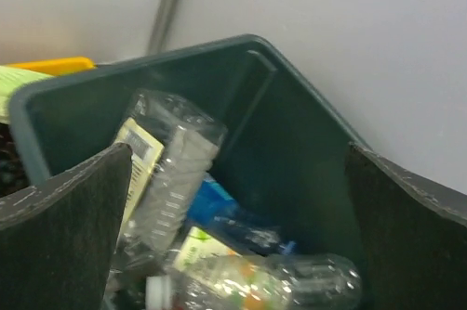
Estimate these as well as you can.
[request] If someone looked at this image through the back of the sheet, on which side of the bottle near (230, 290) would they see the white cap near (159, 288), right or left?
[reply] right
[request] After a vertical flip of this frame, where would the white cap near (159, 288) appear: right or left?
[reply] left
